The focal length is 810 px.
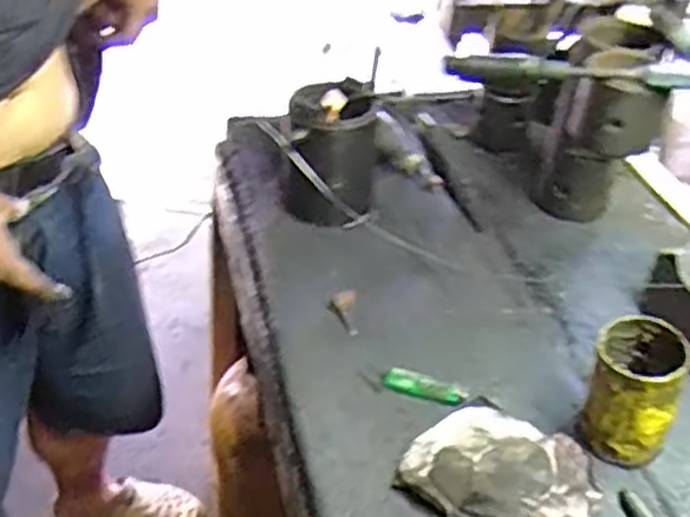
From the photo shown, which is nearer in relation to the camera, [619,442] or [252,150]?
[619,442]

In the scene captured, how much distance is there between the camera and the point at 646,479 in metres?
0.712

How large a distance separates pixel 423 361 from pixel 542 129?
46.6 centimetres

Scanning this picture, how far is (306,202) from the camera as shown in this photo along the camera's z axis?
39.62 inches

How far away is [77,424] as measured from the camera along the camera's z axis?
3.761 ft

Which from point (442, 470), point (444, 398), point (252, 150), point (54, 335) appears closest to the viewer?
point (442, 470)

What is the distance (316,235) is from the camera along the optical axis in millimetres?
993

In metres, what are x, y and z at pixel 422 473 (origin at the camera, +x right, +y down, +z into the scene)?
(0.067, 0.185, 0.697)

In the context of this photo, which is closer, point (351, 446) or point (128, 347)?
point (351, 446)

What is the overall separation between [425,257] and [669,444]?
13.07 inches

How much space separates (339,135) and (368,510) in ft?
1.445

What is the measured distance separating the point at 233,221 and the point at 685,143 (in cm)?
171.0

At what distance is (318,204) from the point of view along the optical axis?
3.289 ft

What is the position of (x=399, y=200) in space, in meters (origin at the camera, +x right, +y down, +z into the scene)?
(0.072, -0.076, 1.056)

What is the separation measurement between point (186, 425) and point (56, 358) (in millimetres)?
909

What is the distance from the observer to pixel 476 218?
3.392 feet

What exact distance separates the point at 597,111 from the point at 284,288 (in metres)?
0.384

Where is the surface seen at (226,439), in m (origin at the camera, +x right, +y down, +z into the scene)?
(-0.171, 0.262, 1.167)

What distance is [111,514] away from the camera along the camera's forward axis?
149.9 centimetres

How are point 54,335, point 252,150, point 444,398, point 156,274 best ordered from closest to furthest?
1. point 444,398
2. point 54,335
3. point 252,150
4. point 156,274

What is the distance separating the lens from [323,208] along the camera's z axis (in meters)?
1.003

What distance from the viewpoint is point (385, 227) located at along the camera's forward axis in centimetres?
100.7

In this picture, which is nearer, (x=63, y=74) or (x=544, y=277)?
(x=63, y=74)
